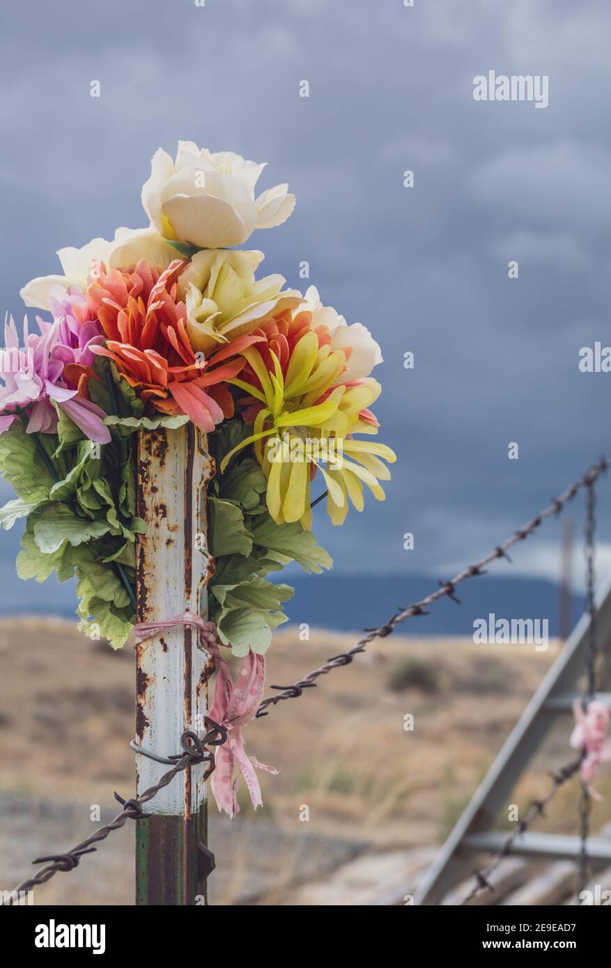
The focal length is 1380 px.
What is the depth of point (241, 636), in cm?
81.1
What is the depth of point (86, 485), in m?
0.79
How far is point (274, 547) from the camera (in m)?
0.83
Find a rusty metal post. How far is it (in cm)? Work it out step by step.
Location: (171, 660)
Edges: (171, 904), (174, 432)
Apparent span = √((174 − 171)² + (904 − 432)²) = 472 px
Real span ≈ 27.3 cm
Depth = focal length × real span / apparent span = 1380 × 27.3 / 472 = 79.8 cm
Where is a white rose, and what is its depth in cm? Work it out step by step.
Location: (104, 253)
Edges: (21, 290), (164, 240)
Apparent span = √((164 − 21)² + (290 − 240)²) = 151 px
Real span ≈ 9.0 cm
Depth = focal length × real span / apparent span = 1380 × 9.0 / 151 = 82.3 cm
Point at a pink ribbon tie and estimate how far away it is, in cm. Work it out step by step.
Location: (226, 710)
Edges: (195, 613), (255, 807)
Apparent span = √((255 − 195)² + (807 − 613)²) = 203 px
Real span ≈ 12.3 cm
Depth = focal length × real span / apparent span = 1380 × 12.3 / 203 = 83.6 cm
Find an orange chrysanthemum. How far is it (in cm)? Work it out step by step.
Location: (163, 345)
Edges: (101, 267), (223, 418)
Apparent span = √((223 − 101)² + (418 − 267)²) = 194 px
Real span ≈ 11.0 cm
Depth = focal length × real span / apparent span = 1380 × 11.0 / 194 = 78.2 cm
